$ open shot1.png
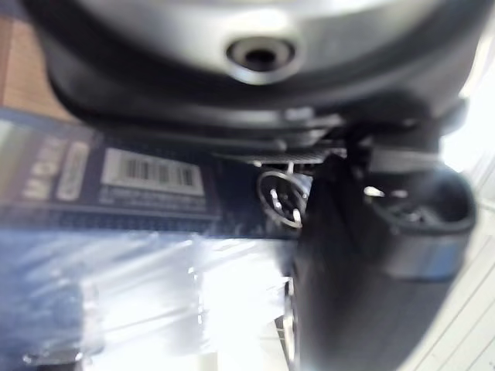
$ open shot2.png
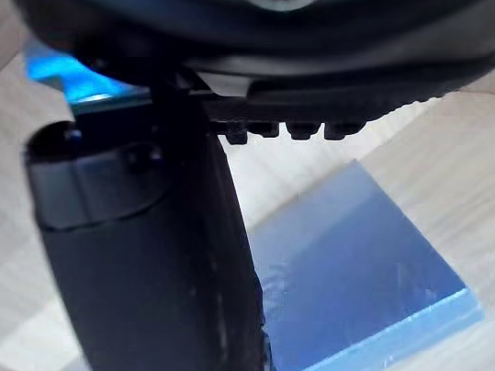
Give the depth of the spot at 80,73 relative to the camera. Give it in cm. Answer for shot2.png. 5.1 centimeters
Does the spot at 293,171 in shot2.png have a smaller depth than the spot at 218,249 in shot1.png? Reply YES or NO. NO
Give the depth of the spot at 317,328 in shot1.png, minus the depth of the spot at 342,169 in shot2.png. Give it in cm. -29.0 centimeters
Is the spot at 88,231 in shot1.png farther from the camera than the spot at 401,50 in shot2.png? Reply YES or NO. YES
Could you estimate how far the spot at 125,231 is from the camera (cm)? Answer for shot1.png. 7.0 centimeters
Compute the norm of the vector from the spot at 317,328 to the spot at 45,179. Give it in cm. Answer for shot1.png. 9.6 centimeters
